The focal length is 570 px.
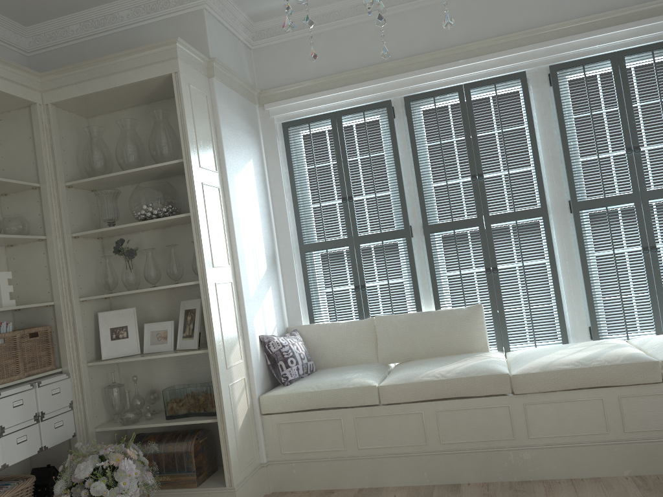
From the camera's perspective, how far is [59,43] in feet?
13.2

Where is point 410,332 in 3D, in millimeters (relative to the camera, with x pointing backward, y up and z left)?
(-4064, -593, -561)

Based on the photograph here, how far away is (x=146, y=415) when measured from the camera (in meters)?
3.58

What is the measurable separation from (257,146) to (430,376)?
6.99 feet

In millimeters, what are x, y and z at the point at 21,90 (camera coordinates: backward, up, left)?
(-3447, 946, 1864)

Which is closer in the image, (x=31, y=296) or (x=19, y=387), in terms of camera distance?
(x=19, y=387)

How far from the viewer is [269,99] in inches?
177

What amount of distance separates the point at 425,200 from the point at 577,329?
54.8 inches

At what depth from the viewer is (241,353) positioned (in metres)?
3.62

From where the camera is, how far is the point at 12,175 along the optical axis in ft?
11.9

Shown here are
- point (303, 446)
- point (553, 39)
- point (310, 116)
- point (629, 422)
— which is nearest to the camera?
point (629, 422)

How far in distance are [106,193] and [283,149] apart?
143 centimetres

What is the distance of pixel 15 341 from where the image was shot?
126 inches

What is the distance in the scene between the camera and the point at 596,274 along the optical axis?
3887mm

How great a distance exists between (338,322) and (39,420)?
204cm

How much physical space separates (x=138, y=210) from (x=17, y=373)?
1.14m

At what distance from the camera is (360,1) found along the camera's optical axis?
429 centimetres

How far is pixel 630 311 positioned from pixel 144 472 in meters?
3.20

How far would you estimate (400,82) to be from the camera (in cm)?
425

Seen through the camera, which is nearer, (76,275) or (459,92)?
(76,275)

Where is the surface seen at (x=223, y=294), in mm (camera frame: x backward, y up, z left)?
(-3499, -282, 661)

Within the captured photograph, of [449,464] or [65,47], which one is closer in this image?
[449,464]

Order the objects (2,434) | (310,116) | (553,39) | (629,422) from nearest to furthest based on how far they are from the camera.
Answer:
1. (2,434)
2. (629,422)
3. (553,39)
4. (310,116)
